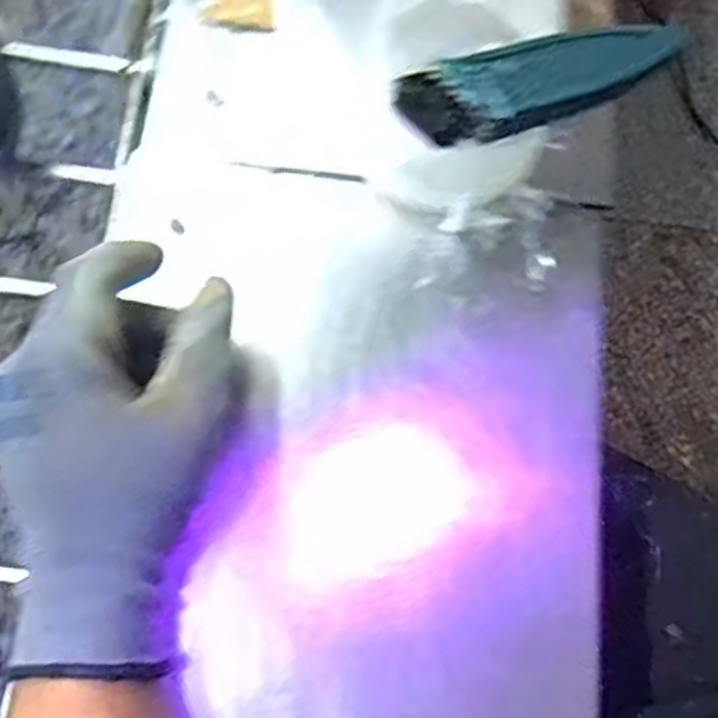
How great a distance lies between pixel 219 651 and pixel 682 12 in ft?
4.104

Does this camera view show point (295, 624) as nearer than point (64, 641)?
No

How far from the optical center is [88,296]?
0.318m

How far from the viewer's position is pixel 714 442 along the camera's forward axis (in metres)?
1.125

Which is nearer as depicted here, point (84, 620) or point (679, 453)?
point (84, 620)

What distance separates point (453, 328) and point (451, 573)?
0.371ft

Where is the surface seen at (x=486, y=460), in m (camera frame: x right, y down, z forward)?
(0.059, 0.047, 0.397)

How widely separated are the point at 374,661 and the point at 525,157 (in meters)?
0.252

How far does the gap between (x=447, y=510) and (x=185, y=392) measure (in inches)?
5.28

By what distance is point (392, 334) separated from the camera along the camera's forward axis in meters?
0.410

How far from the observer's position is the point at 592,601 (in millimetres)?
379

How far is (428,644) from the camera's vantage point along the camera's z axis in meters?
0.374

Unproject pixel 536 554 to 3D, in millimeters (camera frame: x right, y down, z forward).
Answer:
(80, 87, 385)

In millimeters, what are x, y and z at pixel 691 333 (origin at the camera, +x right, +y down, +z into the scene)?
(455, -35, 1170)

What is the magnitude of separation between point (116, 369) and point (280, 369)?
0.099 m

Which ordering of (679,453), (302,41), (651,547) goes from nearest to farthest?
(302,41) < (651,547) < (679,453)

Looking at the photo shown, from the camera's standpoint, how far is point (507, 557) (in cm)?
38.5

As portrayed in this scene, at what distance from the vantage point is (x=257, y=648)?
1.182 ft

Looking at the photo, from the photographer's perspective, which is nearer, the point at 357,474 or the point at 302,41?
the point at 357,474

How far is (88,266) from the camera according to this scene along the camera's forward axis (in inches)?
12.56

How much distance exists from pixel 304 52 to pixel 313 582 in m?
0.262

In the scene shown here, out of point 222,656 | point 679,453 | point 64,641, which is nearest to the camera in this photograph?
point 64,641

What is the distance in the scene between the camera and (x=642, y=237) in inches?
47.65
